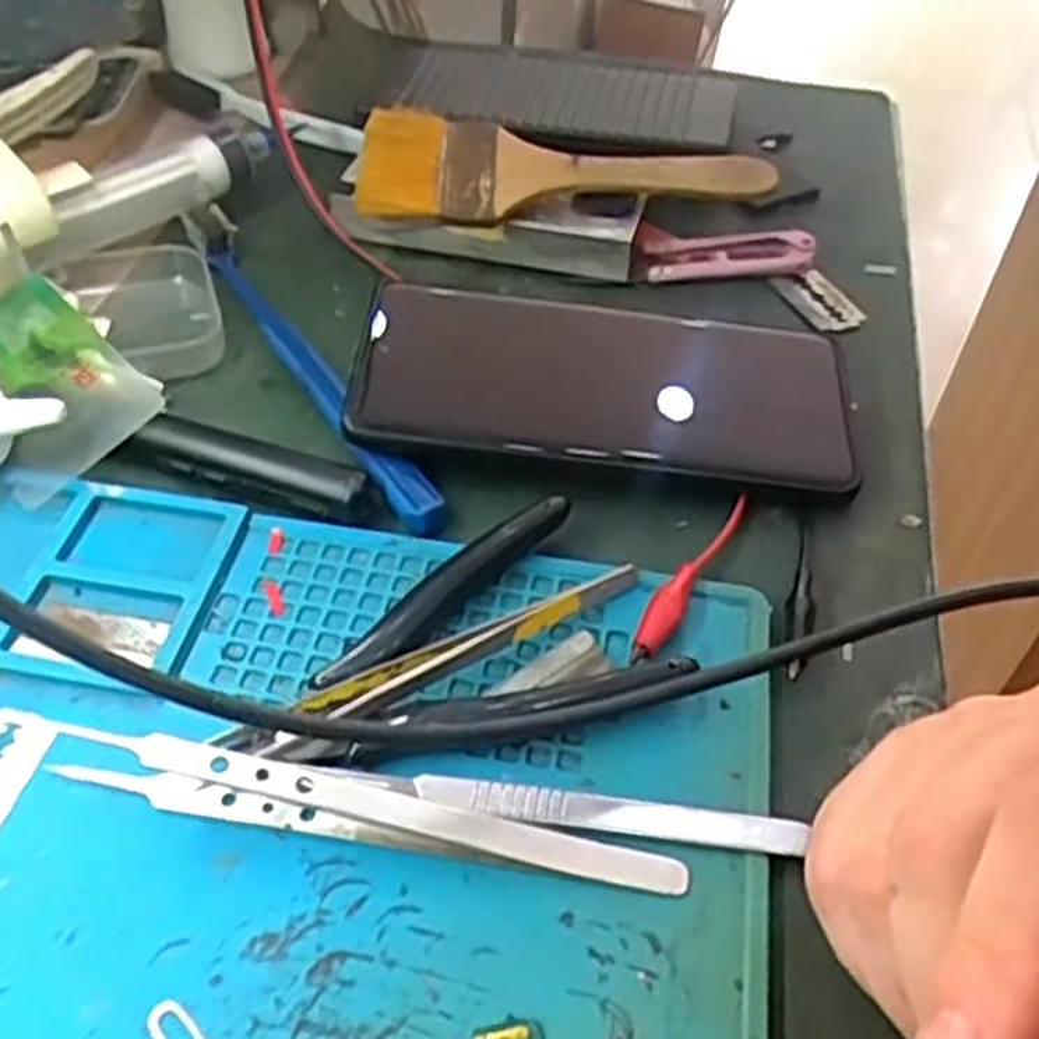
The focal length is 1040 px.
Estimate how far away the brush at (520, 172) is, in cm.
41.6
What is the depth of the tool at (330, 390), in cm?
36.4
